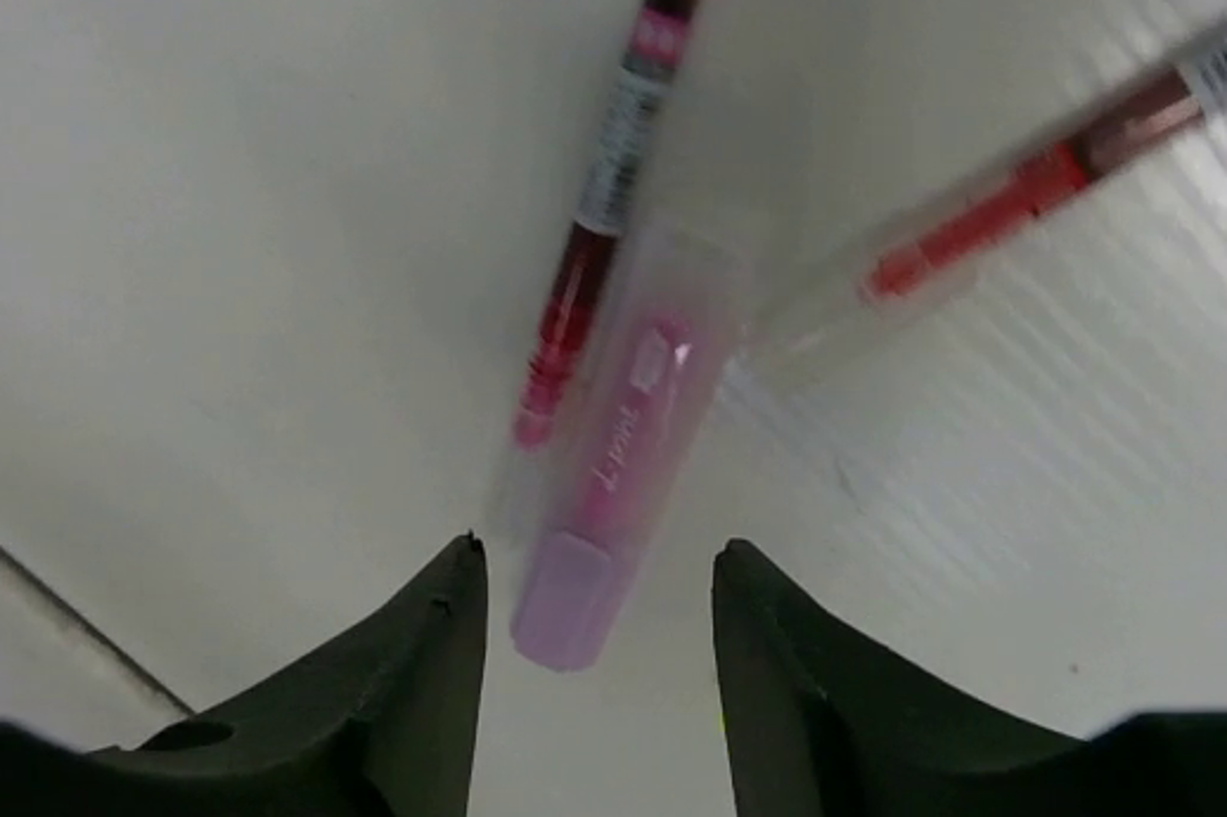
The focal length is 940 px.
Estimate, in the real 3D scene, the distance from the red pen @ [896, 273] to the pink pen @ [671, 349]. I need it in centimetres. -> 4.6 cm
I'm curious how wide the pink pen @ [671, 349] is. I need it in centimetres. -> 2.3 cm
